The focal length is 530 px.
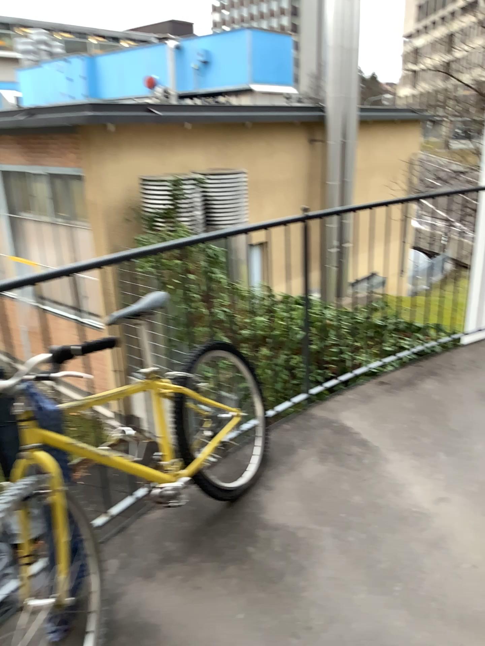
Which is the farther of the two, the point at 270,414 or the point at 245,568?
the point at 270,414

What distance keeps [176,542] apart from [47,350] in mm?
973

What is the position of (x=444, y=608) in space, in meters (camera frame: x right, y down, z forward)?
(0.62, 0.90, 1.64)

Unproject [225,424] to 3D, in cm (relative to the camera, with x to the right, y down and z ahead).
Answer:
(-7, 44, 217)

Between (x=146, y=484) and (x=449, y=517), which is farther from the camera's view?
(x=449, y=517)

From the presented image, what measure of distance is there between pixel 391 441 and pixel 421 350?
2.97 feet

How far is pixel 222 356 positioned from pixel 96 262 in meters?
0.75

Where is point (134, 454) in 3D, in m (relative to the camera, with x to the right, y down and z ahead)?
(-0.40, 0.51, 1.96)

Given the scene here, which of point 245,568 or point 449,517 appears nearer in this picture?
point 245,568

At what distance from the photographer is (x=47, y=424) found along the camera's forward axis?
148cm

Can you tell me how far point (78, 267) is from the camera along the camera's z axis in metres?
1.81

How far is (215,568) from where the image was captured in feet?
5.93

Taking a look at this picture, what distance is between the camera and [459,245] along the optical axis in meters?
3.35

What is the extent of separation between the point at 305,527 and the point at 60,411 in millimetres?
1020

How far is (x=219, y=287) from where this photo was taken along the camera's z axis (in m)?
2.33

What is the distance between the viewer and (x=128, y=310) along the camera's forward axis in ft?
6.13

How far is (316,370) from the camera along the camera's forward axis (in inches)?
116

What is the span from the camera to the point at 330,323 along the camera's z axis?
2936 millimetres

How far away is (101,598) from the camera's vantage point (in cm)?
167

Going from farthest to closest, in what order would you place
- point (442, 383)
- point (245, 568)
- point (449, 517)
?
1. point (442, 383)
2. point (449, 517)
3. point (245, 568)

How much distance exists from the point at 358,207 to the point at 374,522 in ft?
5.41

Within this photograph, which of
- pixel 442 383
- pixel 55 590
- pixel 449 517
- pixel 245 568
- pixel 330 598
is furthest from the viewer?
pixel 442 383

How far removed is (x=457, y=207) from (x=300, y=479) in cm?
207
